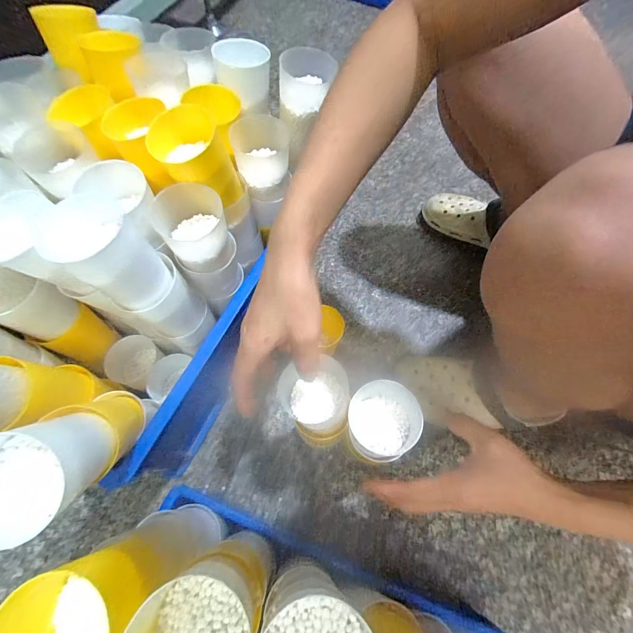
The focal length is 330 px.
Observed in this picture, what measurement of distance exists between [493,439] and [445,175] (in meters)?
0.628

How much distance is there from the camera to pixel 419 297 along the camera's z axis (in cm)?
59.6

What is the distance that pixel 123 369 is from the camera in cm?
45.5

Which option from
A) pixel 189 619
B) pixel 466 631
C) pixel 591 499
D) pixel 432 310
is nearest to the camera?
pixel 189 619

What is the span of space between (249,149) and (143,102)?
0.368ft

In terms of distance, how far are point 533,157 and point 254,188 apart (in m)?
0.325

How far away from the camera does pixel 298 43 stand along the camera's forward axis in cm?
93.3

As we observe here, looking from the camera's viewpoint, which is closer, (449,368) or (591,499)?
(591,499)

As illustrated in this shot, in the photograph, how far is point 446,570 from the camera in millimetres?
421

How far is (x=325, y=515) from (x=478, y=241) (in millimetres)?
529

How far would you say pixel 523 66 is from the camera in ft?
1.070

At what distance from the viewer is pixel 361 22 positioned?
98.0 cm

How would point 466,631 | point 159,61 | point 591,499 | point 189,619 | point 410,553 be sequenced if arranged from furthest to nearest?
point 410,553 → point 159,61 → point 466,631 → point 591,499 → point 189,619

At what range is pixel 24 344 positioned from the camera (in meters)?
0.335

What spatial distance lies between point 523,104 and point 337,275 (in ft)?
1.161

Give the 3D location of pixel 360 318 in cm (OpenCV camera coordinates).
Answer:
(7.9, 0.4, 57.6)

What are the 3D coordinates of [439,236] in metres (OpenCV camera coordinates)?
(0.246, -0.159, 0.651)

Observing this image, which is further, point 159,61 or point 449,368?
point 449,368

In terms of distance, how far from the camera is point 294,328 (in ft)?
0.815

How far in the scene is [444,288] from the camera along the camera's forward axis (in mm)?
600

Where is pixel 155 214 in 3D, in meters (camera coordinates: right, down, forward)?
(-0.153, -0.097, 0.309)

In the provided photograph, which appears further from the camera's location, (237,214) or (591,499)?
(237,214)

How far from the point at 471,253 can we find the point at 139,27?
1.981 ft
